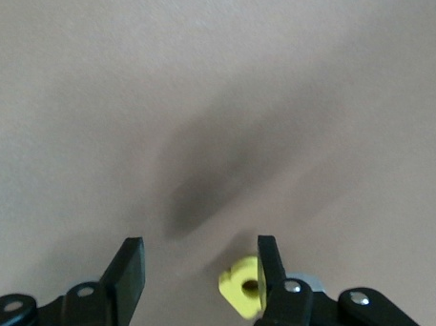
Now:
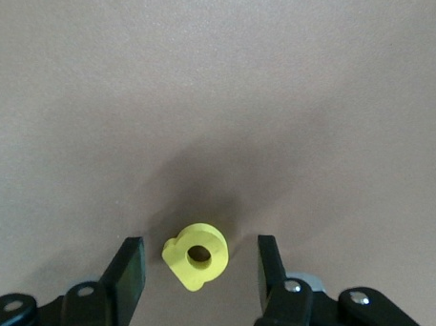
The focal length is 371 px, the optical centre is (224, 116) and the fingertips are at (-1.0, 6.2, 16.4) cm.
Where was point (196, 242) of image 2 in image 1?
[249, 276]
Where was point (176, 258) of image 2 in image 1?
[233, 292]
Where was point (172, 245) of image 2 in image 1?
[227, 280]
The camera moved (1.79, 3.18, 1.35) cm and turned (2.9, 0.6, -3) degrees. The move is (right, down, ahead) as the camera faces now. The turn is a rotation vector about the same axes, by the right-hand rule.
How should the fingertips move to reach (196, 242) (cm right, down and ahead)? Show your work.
Same point in image 1: (249, 276)
Lens distortion: small
Corrected for the turn = (249, 276) rotated by (-2.9, -0.6, 3) degrees = (237, 300)
Parallax in y = 300 − 242 = 58 px
Pixels from centre = 300 − 116 = 184 px
Depth = (focal length × move down − pixels from centre × move ahead) ÷ parallax = (371 × 3.18 − 184 × 1.35) ÷ 58 = (1179.78 − 248.4) ÷ 58 = 931.38 ÷ 58 = 16.1 cm
Right of the camera = (x − centre x) × depth ÷ focal length = (196 − 224) × 16.1 ÷ 371 = -1.2 cm
Down from the camera = (y − centre y) × depth ÷ focal length = (242 − 116) × 16.1 ÷ 371 = 5.5 cm
Offset = (right, down, depth) − fingertips = (-1.2, 5.5, 16.1) − (-1.0, 6.2, 16.4) = (-0.2, -0.7, -0.3) cm
Between the fingers? yes
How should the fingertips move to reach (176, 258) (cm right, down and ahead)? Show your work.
Same point in image 1: (233, 292)
Lens distortion: small
Corrected for the turn = (233, 292) rotated by (-2.9, -0.6, 3) degrees = (219, 316)
Parallax in y = 316 − 258 = 58 px
Pixels from centre = 316 − 116 = 200 px
Depth = (focal length × move down − pixels from centre × move ahead) ÷ parallax = (371 × 3.18 − 200 × 1.35) ÷ 58 = (1179.78 − 270) ÷ 58 = 909.78 ÷ 58 = 15.7 cm
Right of the camera = (x − centre x) × depth ÷ focal length = (176 − 224) × 15.7 ÷ 371 = -2.0 cm
Down from the camera = (y − centre y) × depth ÷ focal length = (258 − 116) × 15.7 ÷ 371 = 6.0 cm
Offset = (right, down, depth) − fingertips = (-2.0, 6.0, 15.7) − (-1.0, 6.2, 16.4) = (-1.0, -0.2, -0.7) cm
Between the fingers? yes
